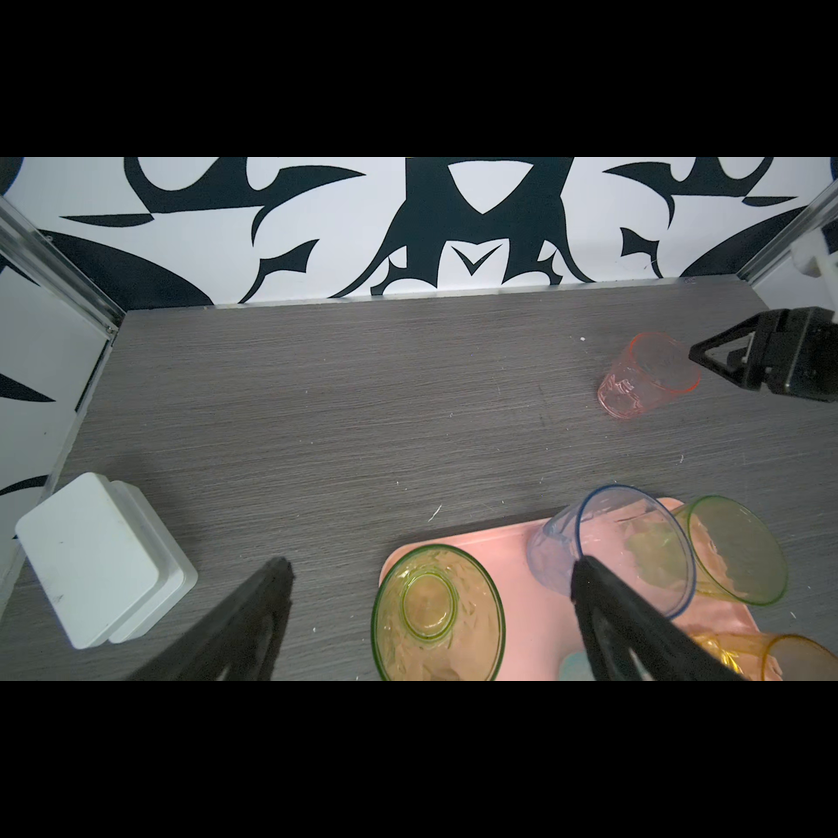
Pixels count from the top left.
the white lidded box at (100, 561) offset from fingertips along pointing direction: 0.116 metres
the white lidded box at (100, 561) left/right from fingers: left: 0.289 metres
